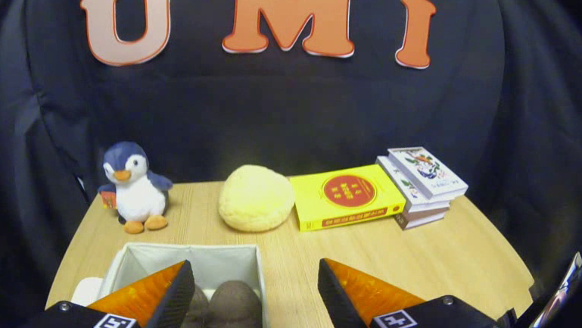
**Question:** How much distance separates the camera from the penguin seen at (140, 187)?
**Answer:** about 493 mm

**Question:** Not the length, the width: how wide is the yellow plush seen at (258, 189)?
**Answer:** about 154 mm

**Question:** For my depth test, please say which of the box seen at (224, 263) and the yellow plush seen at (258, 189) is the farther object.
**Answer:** the yellow plush

